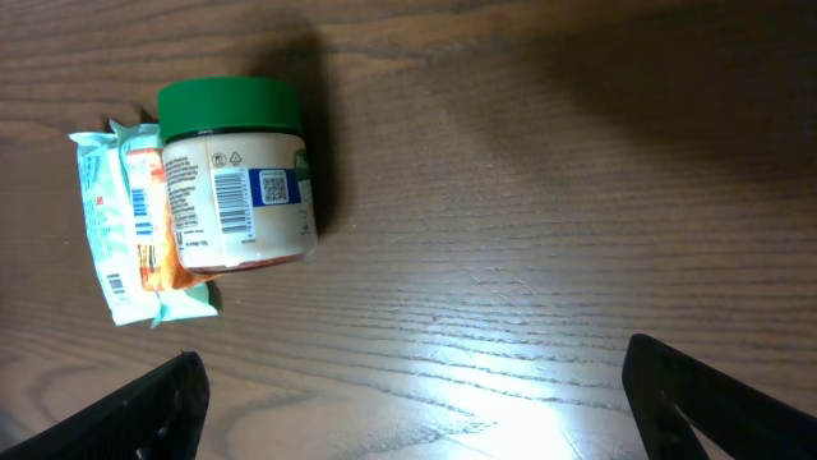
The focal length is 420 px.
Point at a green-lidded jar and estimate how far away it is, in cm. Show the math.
Pixel: (236, 173)
Edges: (221, 77), (252, 267)
Size in the image = sqrt((252 - 221)^2 + (267 - 77)^2) = 193 px
Real size: about 8.4 cm
Depth = focal length * real size / size in the image = 420 * 8.4 / 193 = 18.3 cm
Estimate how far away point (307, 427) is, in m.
0.25
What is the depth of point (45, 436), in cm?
6.2
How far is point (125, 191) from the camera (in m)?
0.25
